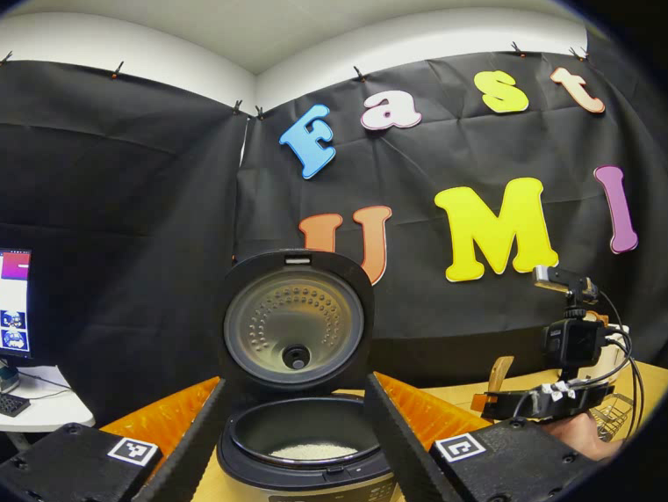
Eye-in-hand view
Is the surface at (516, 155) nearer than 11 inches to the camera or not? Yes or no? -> No
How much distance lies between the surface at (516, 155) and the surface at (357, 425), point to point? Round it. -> 33 inches
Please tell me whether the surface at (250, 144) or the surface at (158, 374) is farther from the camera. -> The surface at (250, 144)
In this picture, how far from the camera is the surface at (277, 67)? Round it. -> 66 inches
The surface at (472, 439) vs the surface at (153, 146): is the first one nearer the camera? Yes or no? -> Yes
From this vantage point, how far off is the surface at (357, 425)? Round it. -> 12 inches
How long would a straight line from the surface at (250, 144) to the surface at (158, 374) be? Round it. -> 44 inches
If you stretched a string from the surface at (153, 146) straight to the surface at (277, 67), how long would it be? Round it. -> 59 inches
